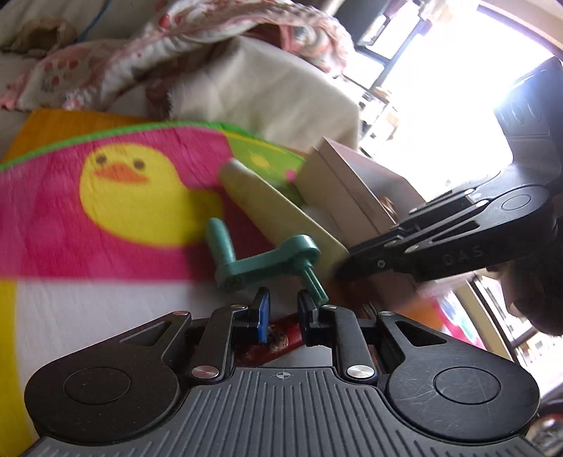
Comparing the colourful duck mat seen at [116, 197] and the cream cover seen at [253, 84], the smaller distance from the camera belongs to the colourful duck mat.
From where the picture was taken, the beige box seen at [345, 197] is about 9.9 inches away.
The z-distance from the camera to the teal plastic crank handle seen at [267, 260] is 5.5 inches.
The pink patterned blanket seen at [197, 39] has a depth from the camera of 10.3 inches.
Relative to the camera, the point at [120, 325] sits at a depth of 4.2 inches.
